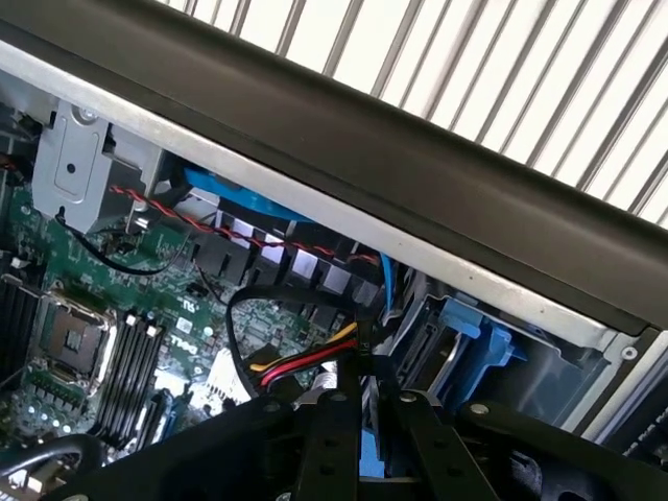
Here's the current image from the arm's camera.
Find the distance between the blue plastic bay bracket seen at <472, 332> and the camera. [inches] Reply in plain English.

The camera is separated from the blue plastic bay bracket seen at <472, 332> by 6.4 in.

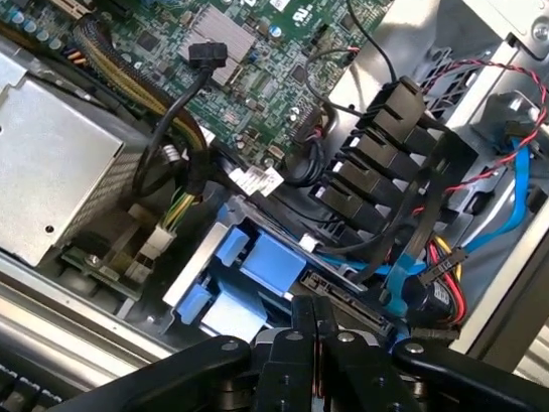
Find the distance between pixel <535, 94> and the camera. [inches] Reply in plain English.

The camera is separated from pixel <535, 94> by 10.5 in.

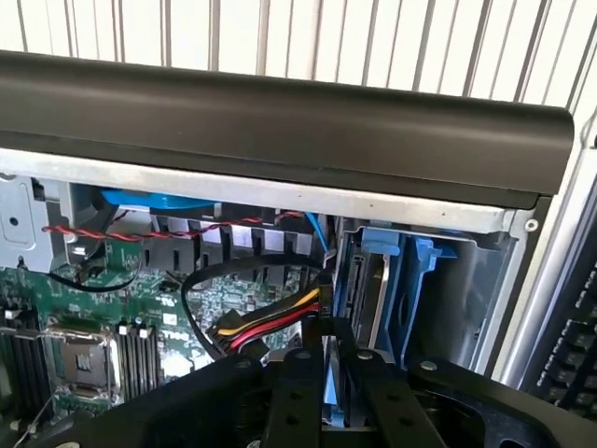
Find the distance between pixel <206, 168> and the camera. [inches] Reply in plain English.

The camera is separated from pixel <206, 168> by 5.8 in.

